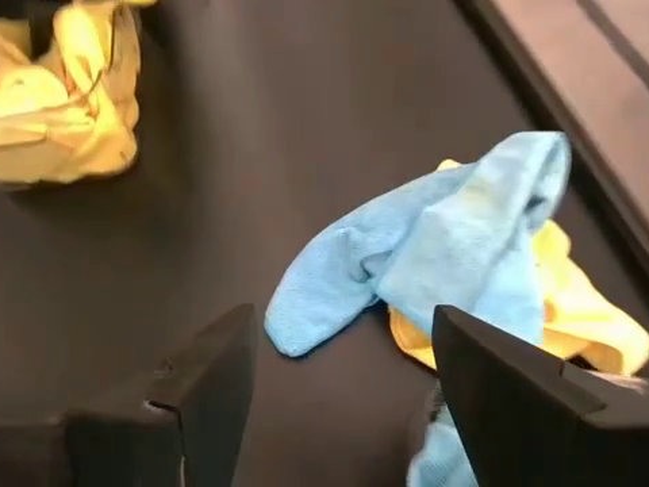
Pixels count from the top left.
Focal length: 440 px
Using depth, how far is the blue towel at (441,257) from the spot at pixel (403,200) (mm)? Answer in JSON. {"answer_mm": 74}
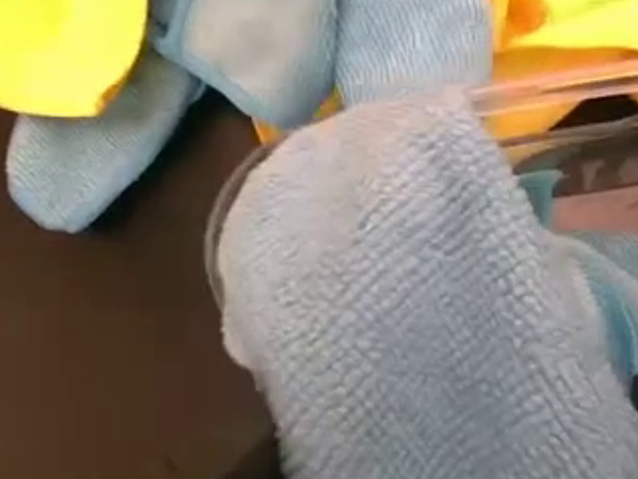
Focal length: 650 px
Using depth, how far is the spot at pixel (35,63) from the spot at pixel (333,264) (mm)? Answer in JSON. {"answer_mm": 212}
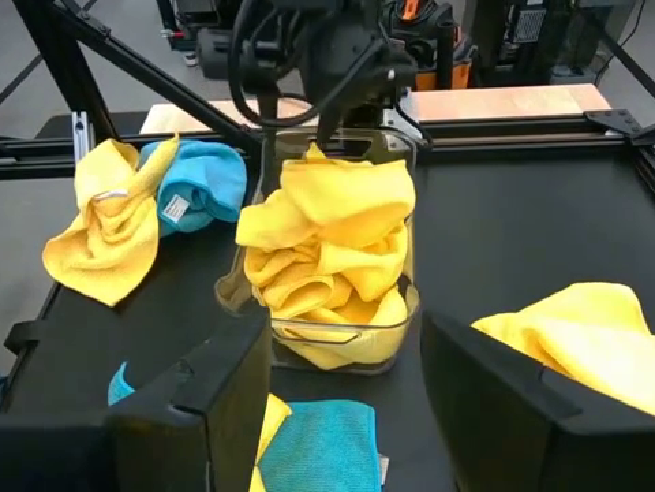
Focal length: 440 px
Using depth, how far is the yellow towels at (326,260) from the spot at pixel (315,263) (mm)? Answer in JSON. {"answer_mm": 16}
